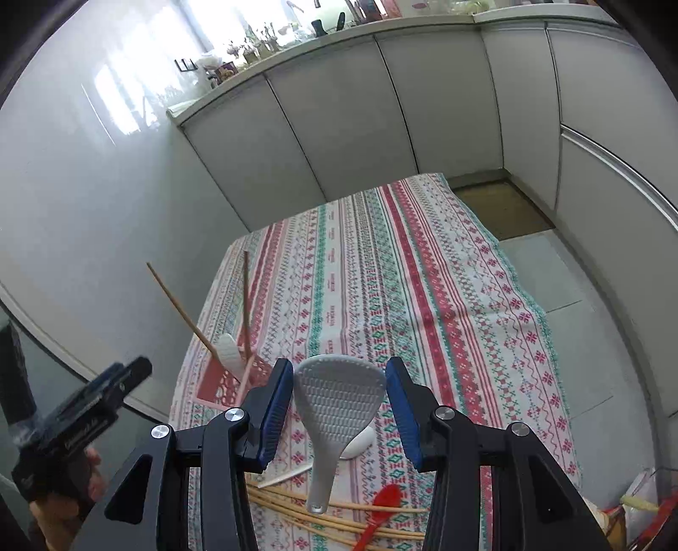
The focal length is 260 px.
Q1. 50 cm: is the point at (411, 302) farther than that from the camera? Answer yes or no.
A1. no

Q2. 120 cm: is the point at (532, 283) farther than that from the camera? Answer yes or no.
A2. no

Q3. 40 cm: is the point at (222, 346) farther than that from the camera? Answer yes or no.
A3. no

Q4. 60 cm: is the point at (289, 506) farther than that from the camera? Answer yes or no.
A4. no

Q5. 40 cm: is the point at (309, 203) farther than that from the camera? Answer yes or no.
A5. yes

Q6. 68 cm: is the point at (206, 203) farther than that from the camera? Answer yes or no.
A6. yes

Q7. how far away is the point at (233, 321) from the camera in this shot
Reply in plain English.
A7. Close to 47.8 cm.

